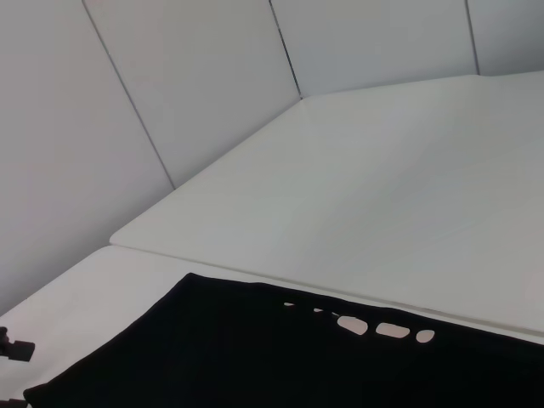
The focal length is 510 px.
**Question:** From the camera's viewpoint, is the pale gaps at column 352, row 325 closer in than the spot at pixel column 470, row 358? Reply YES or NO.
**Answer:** NO

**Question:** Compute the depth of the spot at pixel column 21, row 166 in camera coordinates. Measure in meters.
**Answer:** 0.779 m

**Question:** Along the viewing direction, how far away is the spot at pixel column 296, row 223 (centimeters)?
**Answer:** 66.3 cm

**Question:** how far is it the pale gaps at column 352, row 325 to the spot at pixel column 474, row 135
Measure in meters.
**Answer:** 0.392 m

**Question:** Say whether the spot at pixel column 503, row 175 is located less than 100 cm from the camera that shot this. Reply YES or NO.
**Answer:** YES

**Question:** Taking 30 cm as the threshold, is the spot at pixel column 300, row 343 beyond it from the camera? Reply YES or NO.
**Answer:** YES

